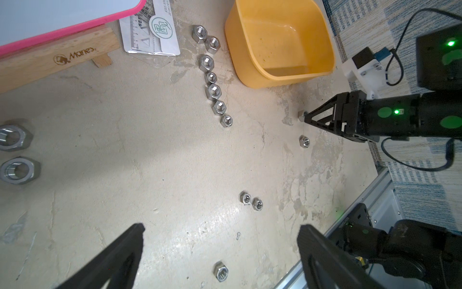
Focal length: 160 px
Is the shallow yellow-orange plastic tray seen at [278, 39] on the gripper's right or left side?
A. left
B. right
B. right
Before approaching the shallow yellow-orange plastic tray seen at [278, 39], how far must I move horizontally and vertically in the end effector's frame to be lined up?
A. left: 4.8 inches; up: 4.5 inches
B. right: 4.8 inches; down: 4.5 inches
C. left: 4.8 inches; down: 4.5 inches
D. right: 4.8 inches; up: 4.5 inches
D. right: 4.8 inches; up: 4.5 inches
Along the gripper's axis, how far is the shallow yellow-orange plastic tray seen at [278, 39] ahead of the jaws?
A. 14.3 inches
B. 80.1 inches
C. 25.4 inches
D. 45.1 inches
A. 14.3 inches
